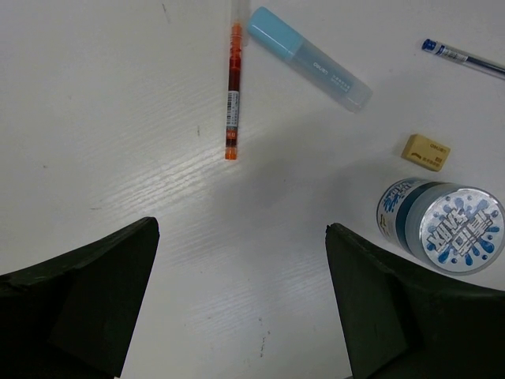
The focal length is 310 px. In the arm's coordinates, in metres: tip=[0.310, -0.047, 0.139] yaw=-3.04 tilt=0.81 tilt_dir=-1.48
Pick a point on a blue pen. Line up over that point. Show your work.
Blue pen: at (453, 54)
Going straight down, the gripper lands at: (244, 201)
Offset right in the image ≈ 0.177 m
Offset up in the image ≈ 0.127 m
Image right, in the arm's axes = (cos(yaw), sin(yaw)) = (cos(-3.04), sin(-3.04)) = (-0.995, -0.101)
Image up, in the arm's axes = (-sin(yaw), cos(yaw)) = (0.101, -0.995)
Move = offset right * image right + offset up * image up = 0.177 * (-0.995, -0.101) + 0.127 * (0.101, -0.995) = (-0.163, -0.144) m
New position = tip + move = (0.310, -0.047) + (-0.163, -0.144) = (0.147, -0.191) m
Length of the move = sqrt((-0.163)^2 + (-0.144)^2) = 0.217 m
Lined up already (within 0.02 m)? 0.217 >= 0.02, so no
